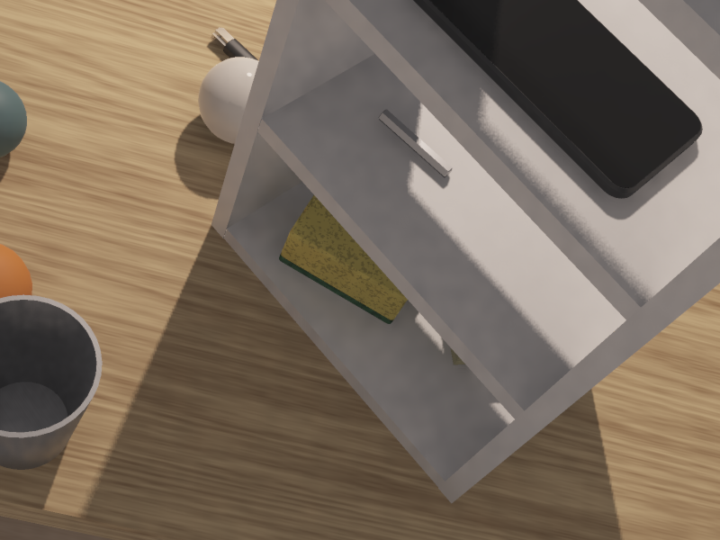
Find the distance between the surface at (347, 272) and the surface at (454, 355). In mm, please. 100
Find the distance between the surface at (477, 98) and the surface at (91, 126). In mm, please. 376
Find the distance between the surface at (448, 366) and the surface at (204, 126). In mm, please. 263
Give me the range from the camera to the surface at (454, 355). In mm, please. 770
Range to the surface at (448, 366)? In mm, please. 772
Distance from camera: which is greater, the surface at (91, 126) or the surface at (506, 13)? surface at (91, 126)
